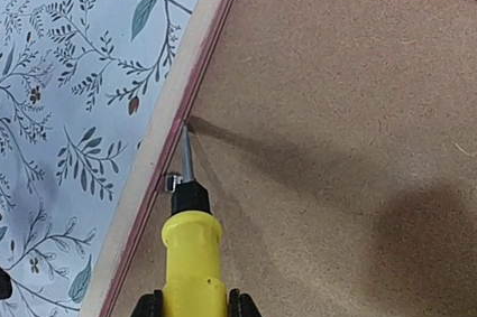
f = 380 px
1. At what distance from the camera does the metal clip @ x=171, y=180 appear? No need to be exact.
17 cm
